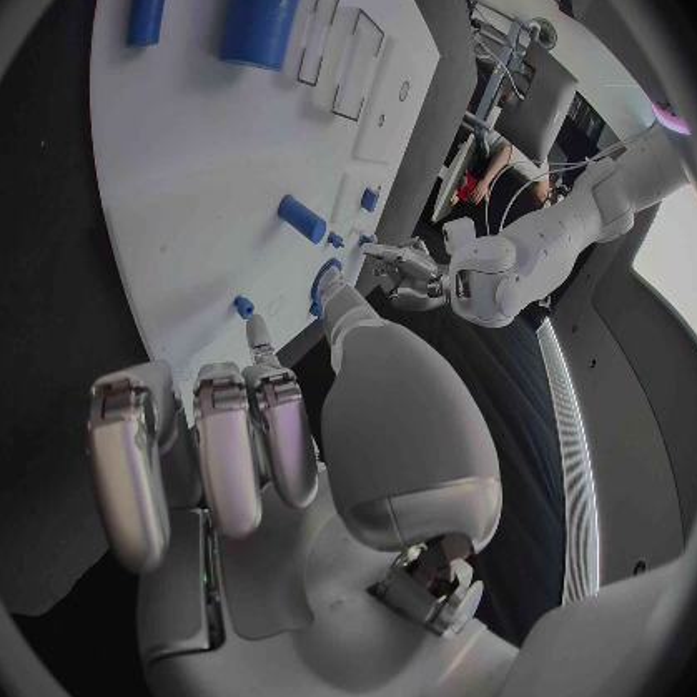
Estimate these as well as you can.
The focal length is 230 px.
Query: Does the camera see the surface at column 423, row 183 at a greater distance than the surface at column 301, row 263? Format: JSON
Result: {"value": true}
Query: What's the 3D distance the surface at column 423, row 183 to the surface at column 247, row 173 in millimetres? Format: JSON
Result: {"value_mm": 546}
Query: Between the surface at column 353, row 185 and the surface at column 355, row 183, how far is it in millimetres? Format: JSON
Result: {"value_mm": 4}
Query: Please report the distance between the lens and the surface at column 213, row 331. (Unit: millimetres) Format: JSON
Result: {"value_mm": 161}
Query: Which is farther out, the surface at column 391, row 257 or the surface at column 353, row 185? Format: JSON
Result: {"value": "surface at column 391, row 257"}
